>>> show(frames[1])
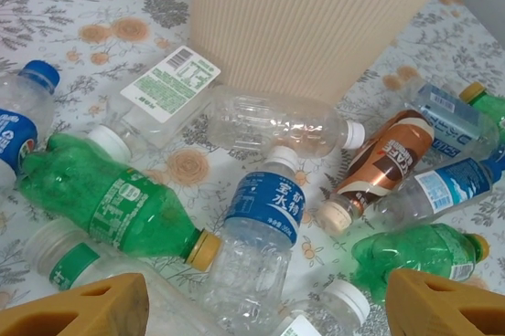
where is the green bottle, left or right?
left
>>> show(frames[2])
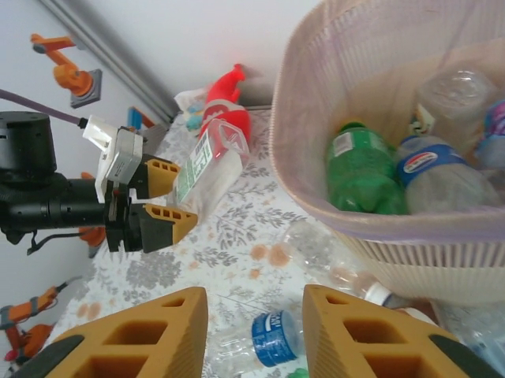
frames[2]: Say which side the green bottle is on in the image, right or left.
right
